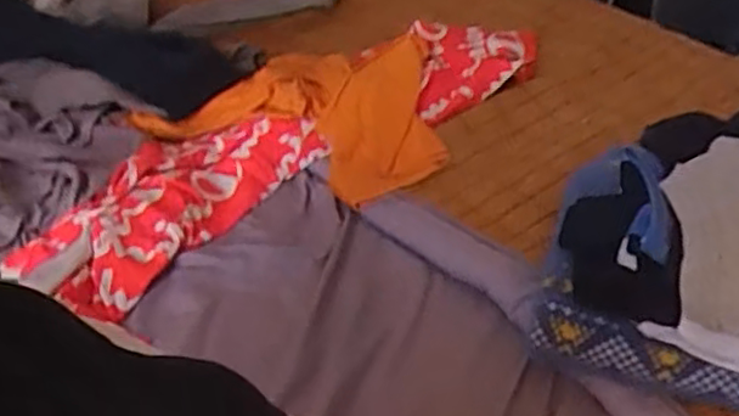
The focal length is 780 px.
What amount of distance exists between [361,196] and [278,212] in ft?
0.33

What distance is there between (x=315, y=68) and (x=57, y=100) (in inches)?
13.67

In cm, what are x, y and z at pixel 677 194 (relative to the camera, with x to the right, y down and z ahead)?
(23.5, -1.1, 59.3)

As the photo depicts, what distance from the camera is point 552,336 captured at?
25.78 inches

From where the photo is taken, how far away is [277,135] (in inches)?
38.26

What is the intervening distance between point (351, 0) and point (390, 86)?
0.44 m

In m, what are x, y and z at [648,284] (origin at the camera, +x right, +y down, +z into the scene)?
(0.221, 0.060, 0.617)

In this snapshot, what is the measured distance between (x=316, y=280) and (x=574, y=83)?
1.494 feet

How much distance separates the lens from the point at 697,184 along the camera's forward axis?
586 mm

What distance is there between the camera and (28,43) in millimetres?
1193

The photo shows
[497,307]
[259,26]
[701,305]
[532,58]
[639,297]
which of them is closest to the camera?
[701,305]

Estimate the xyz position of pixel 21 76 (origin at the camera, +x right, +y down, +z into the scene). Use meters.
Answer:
(-0.477, -0.181, 1.064)

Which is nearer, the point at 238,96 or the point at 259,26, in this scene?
the point at 238,96

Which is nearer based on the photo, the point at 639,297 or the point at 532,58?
the point at 639,297

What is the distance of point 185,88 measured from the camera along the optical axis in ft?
3.45

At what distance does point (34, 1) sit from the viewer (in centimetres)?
123.9

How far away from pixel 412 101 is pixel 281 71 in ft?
0.64

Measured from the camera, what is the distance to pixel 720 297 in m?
0.55

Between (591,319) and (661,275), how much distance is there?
7.7 centimetres

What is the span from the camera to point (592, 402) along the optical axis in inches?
25.42

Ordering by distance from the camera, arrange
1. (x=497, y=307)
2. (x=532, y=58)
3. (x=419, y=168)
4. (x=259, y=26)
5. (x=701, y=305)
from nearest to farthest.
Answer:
(x=701, y=305)
(x=497, y=307)
(x=419, y=168)
(x=532, y=58)
(x=259, y=26)

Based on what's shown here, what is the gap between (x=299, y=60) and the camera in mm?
1038
